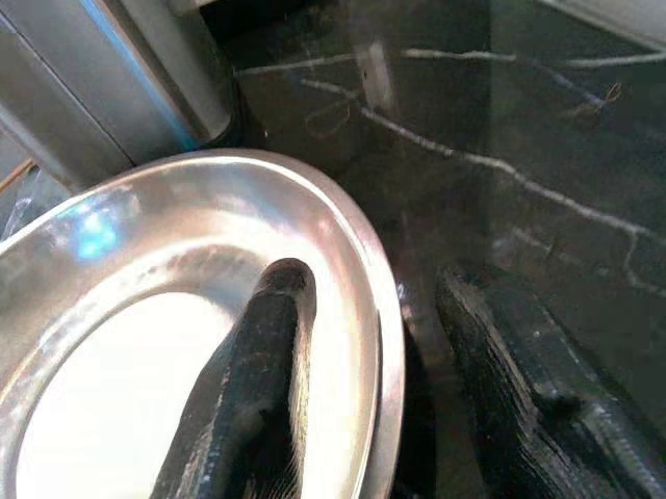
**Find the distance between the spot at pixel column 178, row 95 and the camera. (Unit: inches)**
Depth: 8.2 in.

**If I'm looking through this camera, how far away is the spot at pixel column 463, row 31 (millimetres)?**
It's roughly 237 mm from the lens.

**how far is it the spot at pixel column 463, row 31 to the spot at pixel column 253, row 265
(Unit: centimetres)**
It's about 18.5 cm.

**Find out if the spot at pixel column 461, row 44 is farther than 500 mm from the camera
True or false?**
False.

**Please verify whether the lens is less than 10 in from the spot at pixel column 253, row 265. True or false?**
True.

